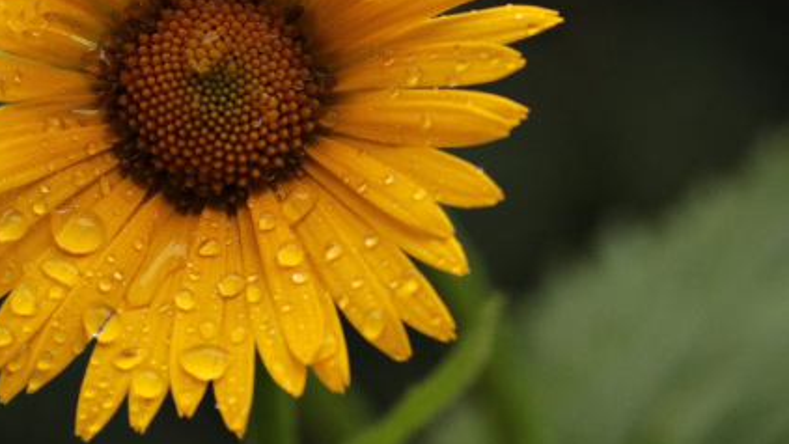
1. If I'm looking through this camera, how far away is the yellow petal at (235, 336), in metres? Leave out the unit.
0.167
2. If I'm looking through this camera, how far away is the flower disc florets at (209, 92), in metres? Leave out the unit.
0.191
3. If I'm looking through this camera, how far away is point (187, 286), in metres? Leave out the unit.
0.173
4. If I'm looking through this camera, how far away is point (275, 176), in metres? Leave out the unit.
0.185
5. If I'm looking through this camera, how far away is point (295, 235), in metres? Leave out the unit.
0.174
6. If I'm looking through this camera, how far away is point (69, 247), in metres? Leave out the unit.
0.172
